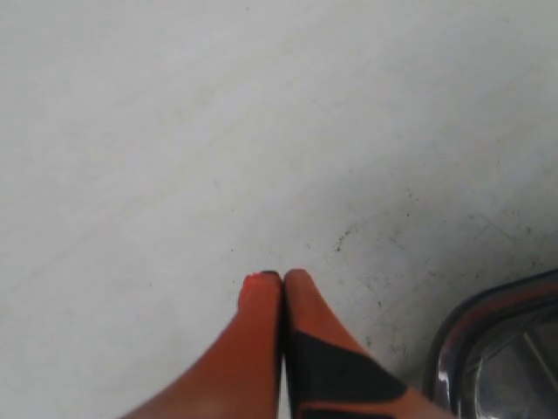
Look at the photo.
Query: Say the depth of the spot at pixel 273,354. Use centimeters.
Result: The camera is 7.7 centimeters from the spot at pixel 273,354.
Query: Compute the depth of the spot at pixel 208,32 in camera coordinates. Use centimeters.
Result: I'd say 24.9 centimeters.
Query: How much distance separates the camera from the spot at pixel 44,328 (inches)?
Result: 7.4 inches, roughly.
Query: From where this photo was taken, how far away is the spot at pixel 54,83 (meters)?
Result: About 0.223 meters from the camera.
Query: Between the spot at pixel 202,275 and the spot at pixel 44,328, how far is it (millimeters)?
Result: About 71 millimeters apart.
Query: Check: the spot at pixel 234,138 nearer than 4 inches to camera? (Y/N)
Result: N.
